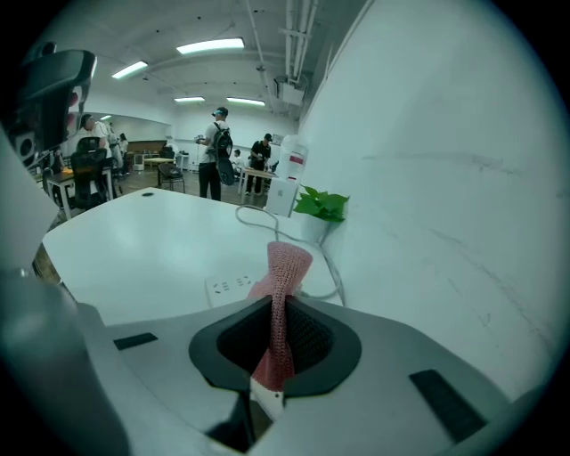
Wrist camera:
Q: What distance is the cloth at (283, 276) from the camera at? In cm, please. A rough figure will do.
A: 11 centimeters
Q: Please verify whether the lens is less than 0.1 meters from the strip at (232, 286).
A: nope
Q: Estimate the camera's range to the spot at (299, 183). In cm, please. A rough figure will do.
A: 136 centimeters
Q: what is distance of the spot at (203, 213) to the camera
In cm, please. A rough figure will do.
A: 46 centimeters
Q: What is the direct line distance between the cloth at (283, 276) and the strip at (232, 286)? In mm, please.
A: 130 millimeters
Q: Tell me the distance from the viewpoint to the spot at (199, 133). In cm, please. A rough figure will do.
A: 362 centimeters
